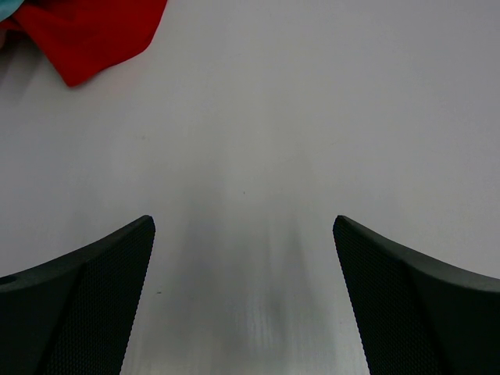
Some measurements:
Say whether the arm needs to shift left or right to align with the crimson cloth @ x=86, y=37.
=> I'm going with left.
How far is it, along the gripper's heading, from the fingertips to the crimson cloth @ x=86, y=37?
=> About 14.3 centimeters.
